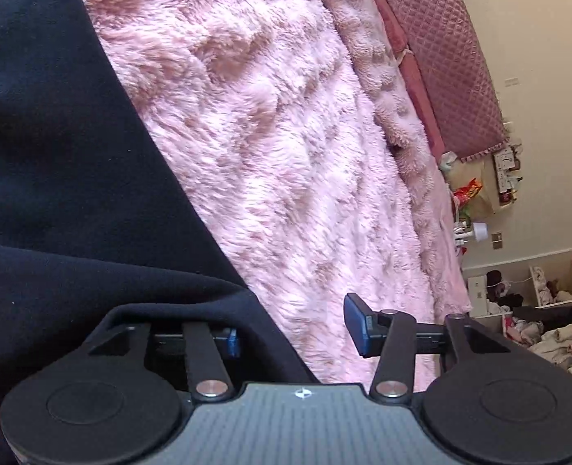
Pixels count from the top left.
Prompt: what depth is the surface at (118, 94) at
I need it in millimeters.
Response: 117 mm, roughly.

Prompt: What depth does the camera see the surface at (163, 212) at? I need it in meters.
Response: I'd estimate 0.132 m.

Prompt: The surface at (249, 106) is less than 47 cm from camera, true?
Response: yes

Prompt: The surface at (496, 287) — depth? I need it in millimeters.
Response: Close to 2232 mm.

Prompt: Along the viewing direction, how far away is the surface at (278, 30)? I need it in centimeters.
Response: Its depth is about 26.7 cm.

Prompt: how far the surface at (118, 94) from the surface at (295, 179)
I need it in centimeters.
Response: I'd say 15.6 cm.

